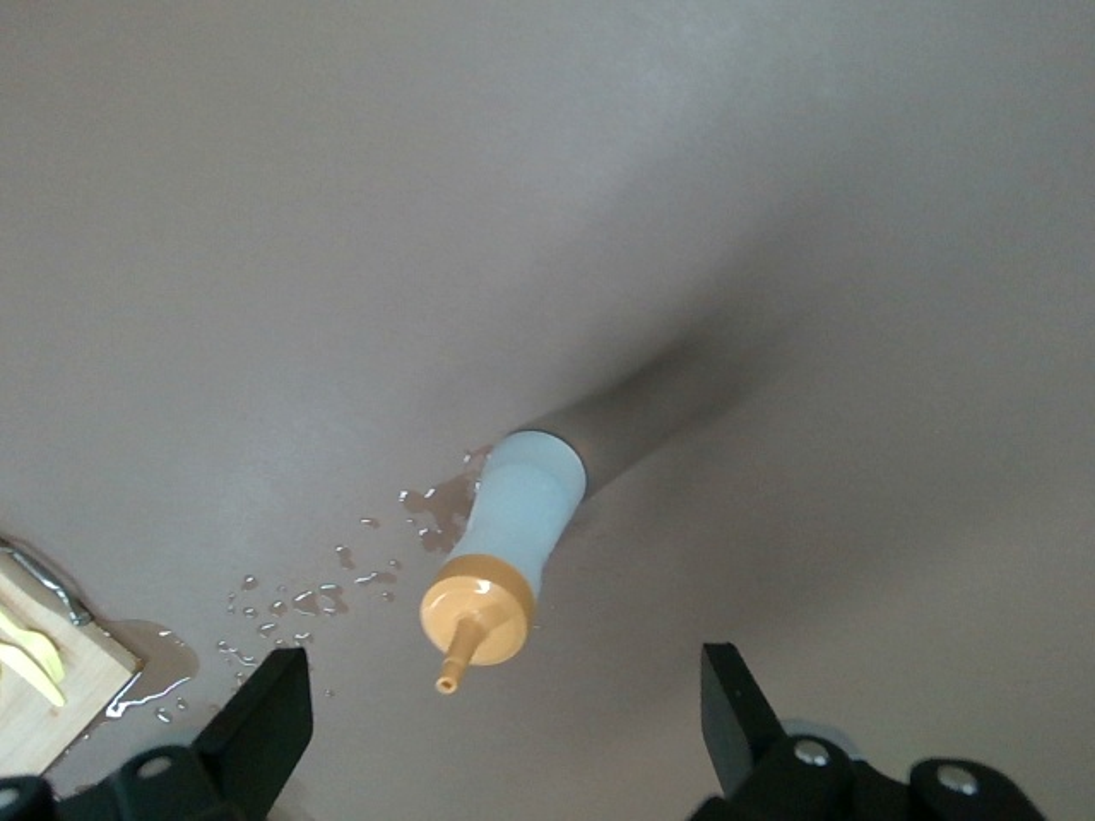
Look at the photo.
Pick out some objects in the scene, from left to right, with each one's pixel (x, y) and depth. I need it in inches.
- wooden cutting board: [35, 732], 25.4 in
- yellow plastic utensil: [40, 647], 23.3 in

